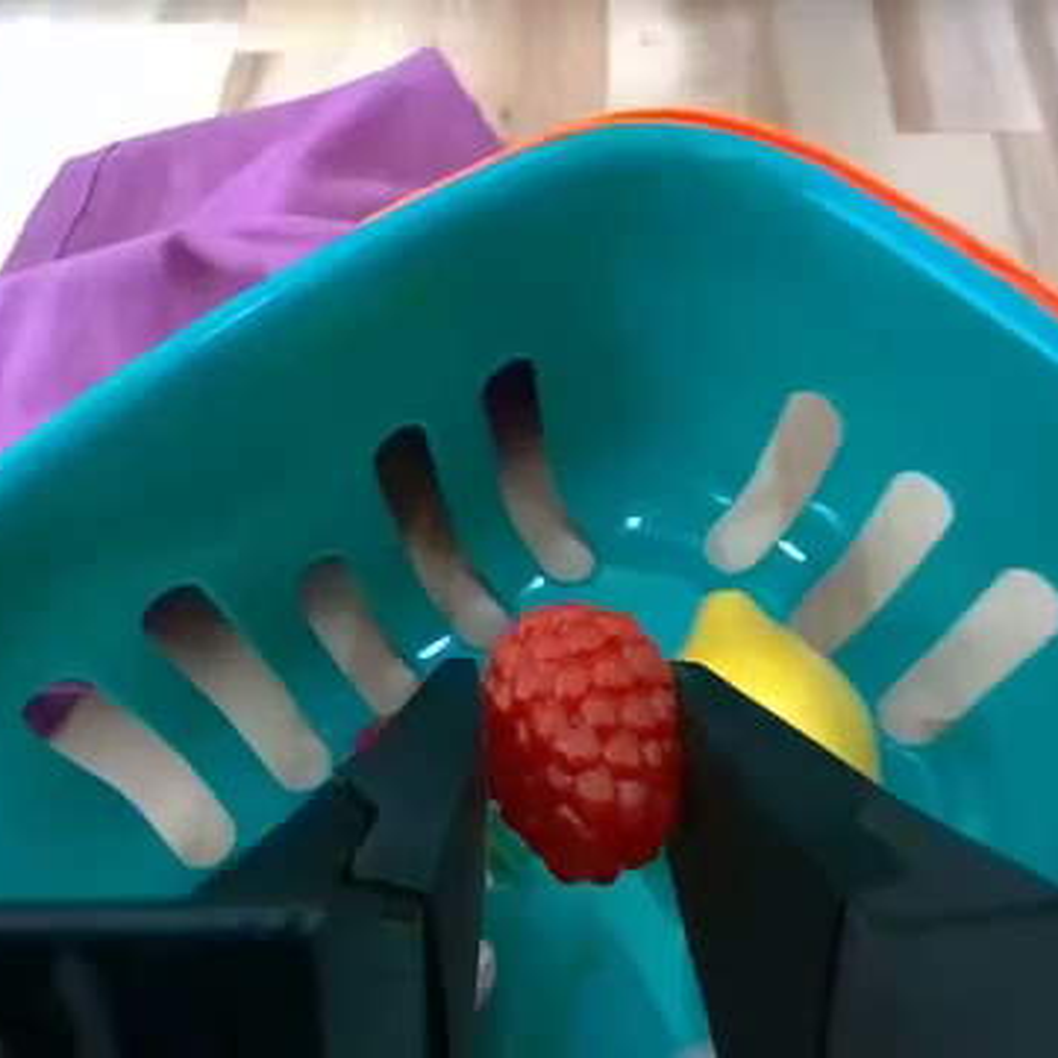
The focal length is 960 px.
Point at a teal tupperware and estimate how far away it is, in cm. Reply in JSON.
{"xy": [659, 260], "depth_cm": 18.4}
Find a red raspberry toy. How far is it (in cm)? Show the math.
Position in the image: (580, 680)
Opposite edges: (576, 605), (588, 878)
Size in pixels = √((588 - 576)² + (878 - 605)²) = 273 px
Physical size ≈ 2.7 cm
Depth = focal length × physical size / size in pixels = 960 × 2.7 / 273 = 9.5 cm
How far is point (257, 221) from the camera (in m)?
0.219
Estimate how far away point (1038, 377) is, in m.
0.149
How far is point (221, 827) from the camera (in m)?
0.210
